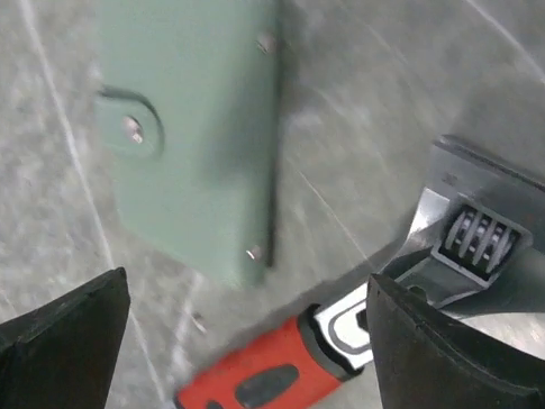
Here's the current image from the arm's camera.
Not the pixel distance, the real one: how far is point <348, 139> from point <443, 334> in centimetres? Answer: 8 cm
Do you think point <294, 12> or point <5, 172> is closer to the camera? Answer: point <294, 12>
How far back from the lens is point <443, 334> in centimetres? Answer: 9 cm
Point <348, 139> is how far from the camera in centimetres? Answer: 15 cm
